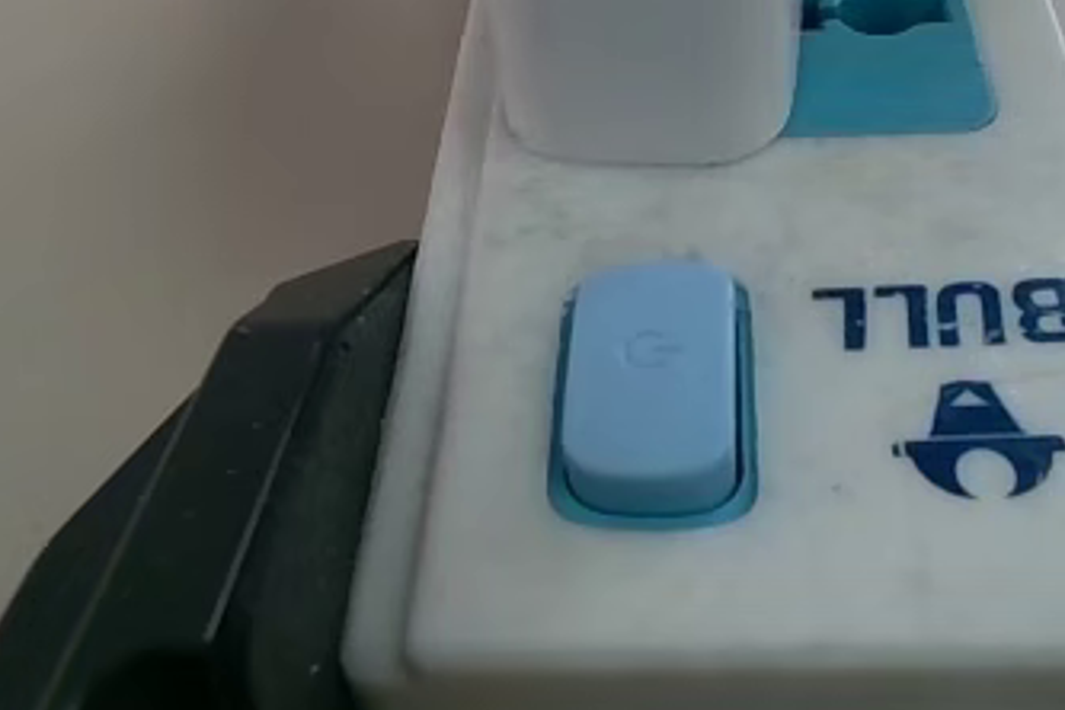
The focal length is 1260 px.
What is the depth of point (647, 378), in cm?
8.1
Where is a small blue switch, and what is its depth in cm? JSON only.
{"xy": [650, 446], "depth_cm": 7.7}
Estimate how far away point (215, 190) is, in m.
0.149
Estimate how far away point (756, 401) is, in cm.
8.3
